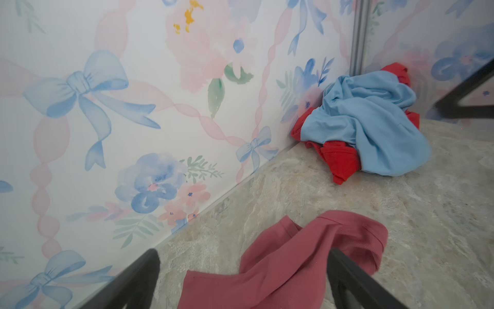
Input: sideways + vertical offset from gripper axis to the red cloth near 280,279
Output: right 63 mm, then down 211 mm
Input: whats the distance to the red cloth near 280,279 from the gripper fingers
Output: approx. 246 mm
